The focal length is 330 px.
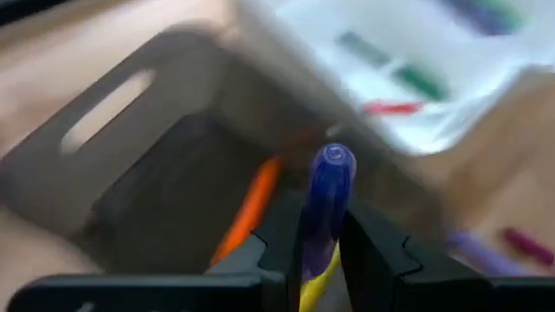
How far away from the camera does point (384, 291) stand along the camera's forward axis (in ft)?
0.212

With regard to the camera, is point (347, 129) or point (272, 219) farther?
point (347, 129)

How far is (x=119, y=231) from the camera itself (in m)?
0.224

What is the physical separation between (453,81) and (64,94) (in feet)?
1.116

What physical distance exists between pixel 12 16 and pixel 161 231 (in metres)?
0.214

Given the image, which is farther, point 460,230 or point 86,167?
point 460,230

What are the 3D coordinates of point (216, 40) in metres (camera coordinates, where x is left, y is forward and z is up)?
(0.036, 0.198, 0.070)

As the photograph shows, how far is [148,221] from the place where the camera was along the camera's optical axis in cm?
23.0

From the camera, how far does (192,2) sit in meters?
0.311

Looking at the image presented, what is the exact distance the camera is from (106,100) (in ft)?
0.620

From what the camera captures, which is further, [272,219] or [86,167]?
[86,167]

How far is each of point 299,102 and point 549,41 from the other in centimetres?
29.6

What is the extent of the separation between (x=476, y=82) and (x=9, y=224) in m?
0.400

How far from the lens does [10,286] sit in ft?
0.677

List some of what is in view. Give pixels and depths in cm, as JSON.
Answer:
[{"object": "dark bin", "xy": [161, 181], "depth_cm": 24.1}]

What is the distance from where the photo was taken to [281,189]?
0.250 meters

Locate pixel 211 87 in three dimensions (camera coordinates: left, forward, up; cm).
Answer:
(4.7, 23.8, 4.9)

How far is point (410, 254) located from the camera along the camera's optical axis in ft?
0.212
